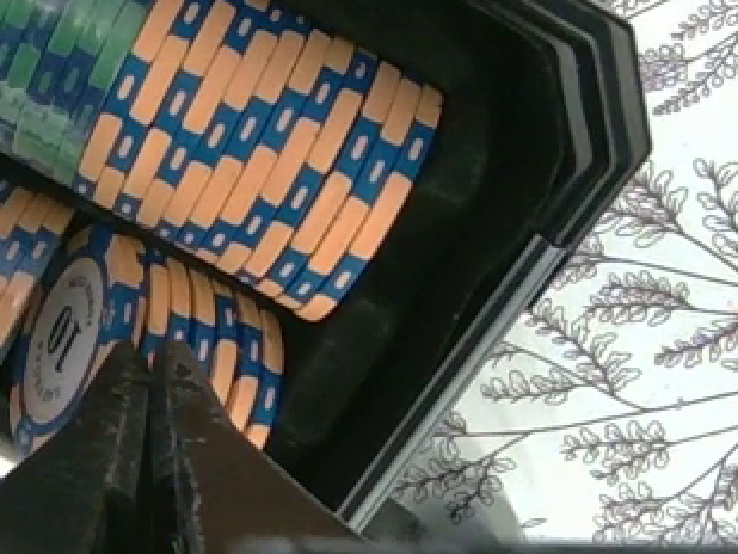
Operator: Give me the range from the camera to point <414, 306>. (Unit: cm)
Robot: 15.3 centimetres
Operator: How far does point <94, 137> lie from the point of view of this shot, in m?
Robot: 0.135 metres
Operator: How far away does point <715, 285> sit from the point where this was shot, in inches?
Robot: 7.8 inches
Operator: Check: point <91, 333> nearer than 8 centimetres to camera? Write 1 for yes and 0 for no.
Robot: 0
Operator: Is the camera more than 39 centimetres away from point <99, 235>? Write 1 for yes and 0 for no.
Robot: 0
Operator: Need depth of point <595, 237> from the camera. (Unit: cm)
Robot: 19.3 centimetres
